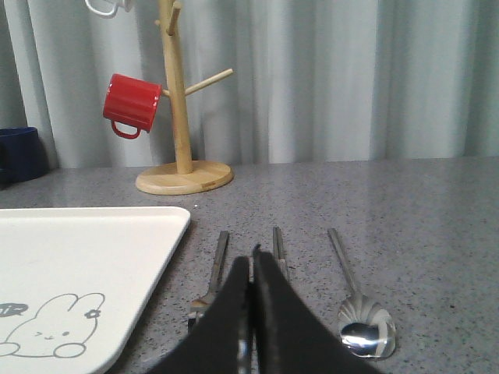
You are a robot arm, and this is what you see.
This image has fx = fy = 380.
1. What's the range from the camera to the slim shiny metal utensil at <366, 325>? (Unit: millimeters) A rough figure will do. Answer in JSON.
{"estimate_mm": 255}
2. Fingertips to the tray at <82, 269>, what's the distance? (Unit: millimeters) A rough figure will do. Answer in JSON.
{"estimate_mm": 289}
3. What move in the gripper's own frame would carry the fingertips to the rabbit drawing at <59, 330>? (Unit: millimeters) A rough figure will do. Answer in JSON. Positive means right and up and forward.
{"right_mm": -136, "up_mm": -126, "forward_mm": 119}
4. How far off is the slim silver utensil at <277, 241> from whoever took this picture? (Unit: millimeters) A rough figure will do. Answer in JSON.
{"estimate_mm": 391}
